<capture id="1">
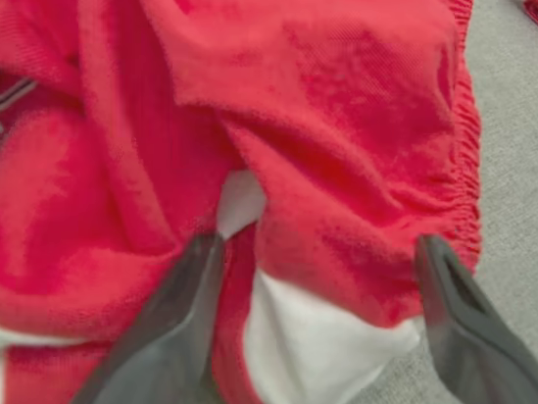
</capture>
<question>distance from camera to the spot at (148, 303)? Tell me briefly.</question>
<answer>About 8.4 centimeters from the camera.</answer>
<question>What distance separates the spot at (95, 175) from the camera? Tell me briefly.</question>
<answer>Its depth is about 9.2 centimeters.</answer>
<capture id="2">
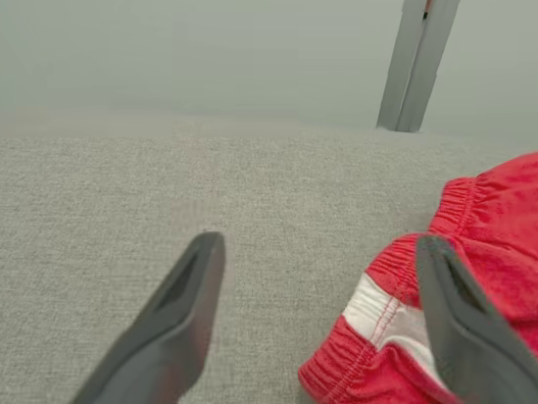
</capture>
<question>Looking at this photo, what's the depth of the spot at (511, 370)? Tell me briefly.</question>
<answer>I'd say 6.9 centimeters.</answer>
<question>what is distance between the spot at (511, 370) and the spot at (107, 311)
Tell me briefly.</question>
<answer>roughly 19.9 centimeters</answer>
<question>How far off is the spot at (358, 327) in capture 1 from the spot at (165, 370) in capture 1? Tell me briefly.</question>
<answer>Approximately 4.2 centimeters.</answer>
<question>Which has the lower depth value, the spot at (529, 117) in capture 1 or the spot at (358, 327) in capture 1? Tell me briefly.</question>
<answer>The spot at (358, 327) in capture 1, it seems.</answer>
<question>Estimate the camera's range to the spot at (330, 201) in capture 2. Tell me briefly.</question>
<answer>Roughly 32.3 centimeters from the viewpoint.</answer>
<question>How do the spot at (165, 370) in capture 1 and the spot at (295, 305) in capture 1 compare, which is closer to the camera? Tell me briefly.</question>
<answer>The spot at (165, 370) in capture 1, by the look of it.</answer>
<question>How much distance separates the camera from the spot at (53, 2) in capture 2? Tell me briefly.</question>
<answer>Maybe 66.6 centimeters.</answer>
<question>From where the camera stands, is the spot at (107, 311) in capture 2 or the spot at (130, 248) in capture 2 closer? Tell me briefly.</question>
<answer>The spot at (107, 311) in capture 2, it seems.</answer>
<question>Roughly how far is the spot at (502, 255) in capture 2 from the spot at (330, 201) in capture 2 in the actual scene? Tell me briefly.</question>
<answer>Somewhere around 13.3 centimeters.</answer>
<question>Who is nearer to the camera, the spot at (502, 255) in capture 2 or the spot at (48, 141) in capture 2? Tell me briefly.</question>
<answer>The closer one is the spot at (502, 255) in capture 2.</answer>
